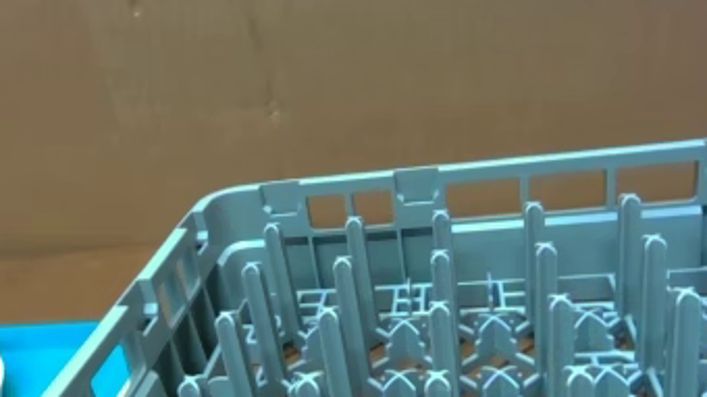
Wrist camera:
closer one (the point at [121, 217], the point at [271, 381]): the point at [271, 381]
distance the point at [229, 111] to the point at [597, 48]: 31 cm
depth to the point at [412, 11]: 56 cm
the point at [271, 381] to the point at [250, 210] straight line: 13 cm
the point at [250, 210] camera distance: 47 cm
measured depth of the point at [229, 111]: 61 cm
